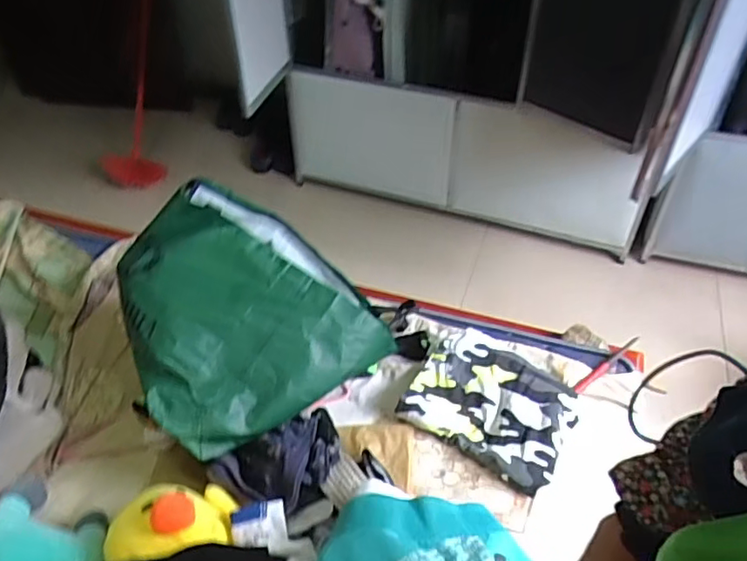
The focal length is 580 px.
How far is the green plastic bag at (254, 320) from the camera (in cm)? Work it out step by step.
Edges: (181, 185), (366, 371)
Real size ≈ 38.1 cm
Size in pixels = √((366 − 181)² + (371 − 185)²) = 262 px
Distance = focal length × real size / size in pixels = 580 × 38.1 / 262 = 84.3 cm
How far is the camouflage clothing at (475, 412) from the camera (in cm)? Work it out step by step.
Edges: (409, 384), (553, 473)
Real size ≈ 25.8 cm
Size in pixels = √((553 − 409)² + (473 − 384)²) = 169 px
Distance = focal length × real size / size in pixels = 580 × 25.8 / 169 = 88.5 cm
